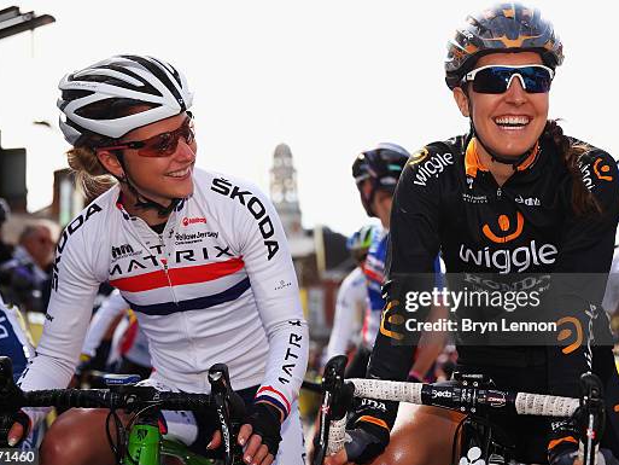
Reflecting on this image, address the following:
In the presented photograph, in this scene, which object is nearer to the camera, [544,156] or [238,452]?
[238,452]

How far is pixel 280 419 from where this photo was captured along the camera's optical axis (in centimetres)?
344

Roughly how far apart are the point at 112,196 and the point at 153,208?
30 centimetres

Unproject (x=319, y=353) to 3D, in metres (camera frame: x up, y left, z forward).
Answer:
(-5.84, -0.47, 45.16)

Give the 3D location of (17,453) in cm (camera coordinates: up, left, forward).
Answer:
(-77, 101, 326)

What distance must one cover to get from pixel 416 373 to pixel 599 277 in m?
3.42

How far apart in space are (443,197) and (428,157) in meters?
0.19

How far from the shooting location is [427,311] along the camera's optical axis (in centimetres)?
385

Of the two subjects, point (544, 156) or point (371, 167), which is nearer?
point (544, 156)

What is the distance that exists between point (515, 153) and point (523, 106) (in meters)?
0.19

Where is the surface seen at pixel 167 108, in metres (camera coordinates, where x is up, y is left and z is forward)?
(0.53, 0.61, 4.02)

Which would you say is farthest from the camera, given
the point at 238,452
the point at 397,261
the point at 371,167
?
the point at 371,167

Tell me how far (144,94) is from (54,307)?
3.36ft

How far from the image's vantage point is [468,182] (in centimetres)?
384

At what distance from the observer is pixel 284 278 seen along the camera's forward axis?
398 cm

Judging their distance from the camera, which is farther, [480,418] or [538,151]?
[538,151]

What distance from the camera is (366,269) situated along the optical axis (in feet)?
27.6

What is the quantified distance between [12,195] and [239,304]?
1439cm

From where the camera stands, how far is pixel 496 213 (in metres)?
3.78

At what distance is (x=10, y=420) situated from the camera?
11.2ft

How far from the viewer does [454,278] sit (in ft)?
13.0

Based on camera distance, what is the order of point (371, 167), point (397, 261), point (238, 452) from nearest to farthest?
point (238, 452)
point (397, 261)
point (371, 167)

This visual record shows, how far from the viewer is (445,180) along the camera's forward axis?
381 cm
